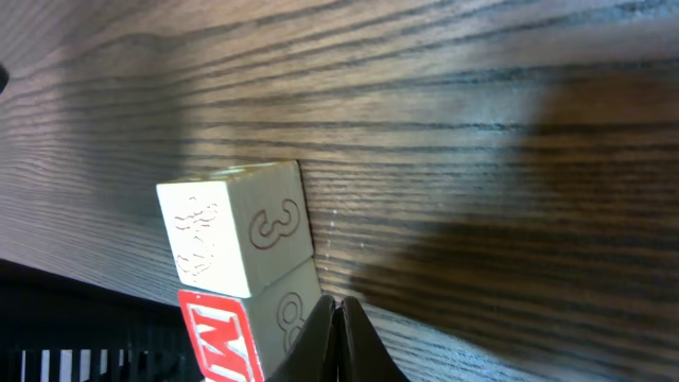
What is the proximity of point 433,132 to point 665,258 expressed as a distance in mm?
50

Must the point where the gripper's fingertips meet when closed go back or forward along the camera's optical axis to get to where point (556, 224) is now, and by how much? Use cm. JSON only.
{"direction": "back", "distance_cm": 2.3}

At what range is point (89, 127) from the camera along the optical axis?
0.559ft

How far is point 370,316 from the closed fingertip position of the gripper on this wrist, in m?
0.015

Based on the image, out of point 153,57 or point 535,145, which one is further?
point 153,57

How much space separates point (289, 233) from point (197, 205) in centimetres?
2.6

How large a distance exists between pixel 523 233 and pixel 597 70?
3.5 centimetres

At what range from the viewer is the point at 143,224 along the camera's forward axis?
0.164 meters

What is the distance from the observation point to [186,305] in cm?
10.0

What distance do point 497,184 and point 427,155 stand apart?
0.017 meters

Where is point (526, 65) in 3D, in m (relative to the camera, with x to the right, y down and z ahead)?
(0.038, -0.025, 0.068)

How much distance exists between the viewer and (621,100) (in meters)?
0.061

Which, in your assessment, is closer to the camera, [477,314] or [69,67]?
[477,314]

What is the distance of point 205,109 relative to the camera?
0.397 feet

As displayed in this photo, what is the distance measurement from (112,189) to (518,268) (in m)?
0.182

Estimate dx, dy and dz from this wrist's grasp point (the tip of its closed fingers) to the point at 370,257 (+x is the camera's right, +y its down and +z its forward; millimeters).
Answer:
(10, -15, 4)

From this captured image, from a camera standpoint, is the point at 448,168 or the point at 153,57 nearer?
the point at 448,168

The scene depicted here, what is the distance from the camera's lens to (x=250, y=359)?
90mm

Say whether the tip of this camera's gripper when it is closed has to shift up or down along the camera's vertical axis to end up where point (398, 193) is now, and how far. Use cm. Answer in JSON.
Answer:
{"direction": "up", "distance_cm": 3.4}

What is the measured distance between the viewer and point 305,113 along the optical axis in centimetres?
9.9

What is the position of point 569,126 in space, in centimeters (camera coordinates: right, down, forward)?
(4.5, -1.2, 6.6)

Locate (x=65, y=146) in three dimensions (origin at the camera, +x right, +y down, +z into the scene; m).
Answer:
(-0.152, -0.024, 0.191)

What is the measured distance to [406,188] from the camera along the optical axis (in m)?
0.088

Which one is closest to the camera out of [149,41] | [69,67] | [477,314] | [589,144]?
[589,144]

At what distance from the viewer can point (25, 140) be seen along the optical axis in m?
0.220

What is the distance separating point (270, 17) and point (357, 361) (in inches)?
3.55

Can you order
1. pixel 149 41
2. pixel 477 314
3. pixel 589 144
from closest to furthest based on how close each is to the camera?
pixel 589 144 → pixel 477 314 → pixel 149 41
